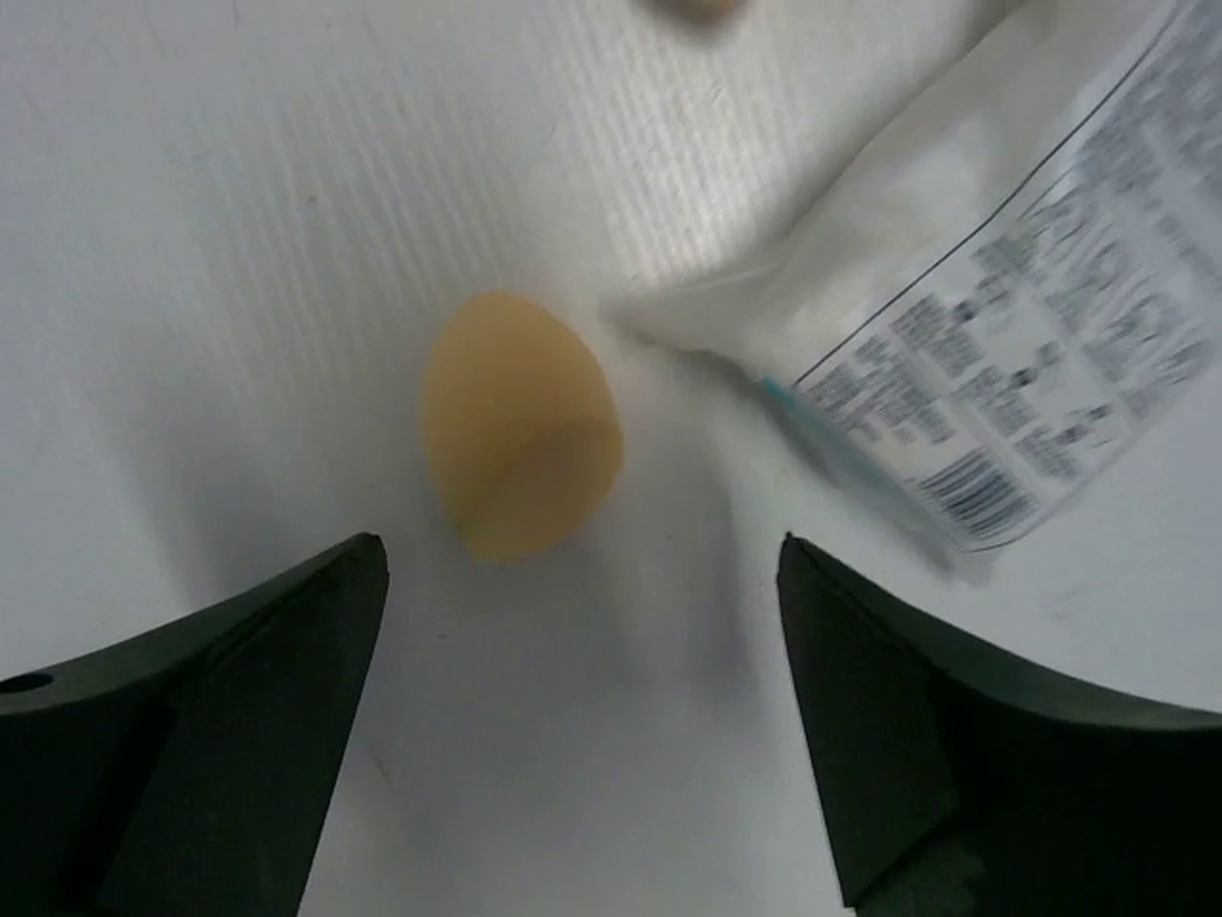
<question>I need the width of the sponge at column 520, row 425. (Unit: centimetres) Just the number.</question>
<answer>4.5</answer>
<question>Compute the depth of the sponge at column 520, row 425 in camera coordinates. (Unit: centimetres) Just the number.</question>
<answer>17.3</answer>
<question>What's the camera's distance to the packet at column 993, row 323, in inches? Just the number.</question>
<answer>4.8</answer>
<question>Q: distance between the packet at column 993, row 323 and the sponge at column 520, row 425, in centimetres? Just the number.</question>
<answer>9.9</answer>
